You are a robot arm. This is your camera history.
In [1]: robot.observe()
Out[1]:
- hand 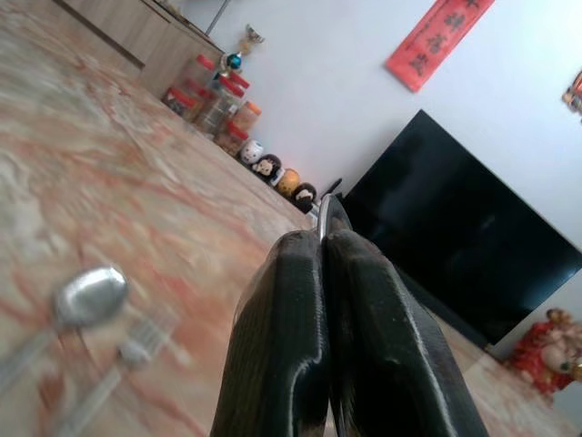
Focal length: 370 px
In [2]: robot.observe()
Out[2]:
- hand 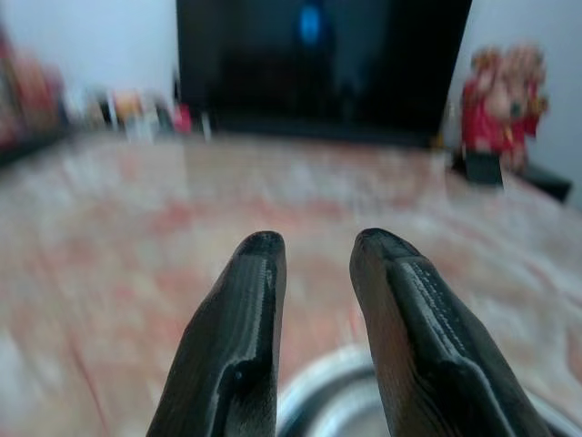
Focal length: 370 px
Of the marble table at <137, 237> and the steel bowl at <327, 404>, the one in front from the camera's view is the steel bowl.
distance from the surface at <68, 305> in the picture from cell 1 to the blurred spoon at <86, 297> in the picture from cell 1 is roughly 0.012 m
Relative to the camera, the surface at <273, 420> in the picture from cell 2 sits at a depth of 0.072 m.
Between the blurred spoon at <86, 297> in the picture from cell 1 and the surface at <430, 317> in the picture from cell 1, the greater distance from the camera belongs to the blurred spoon at <86, 297> in the picture from cell 1.
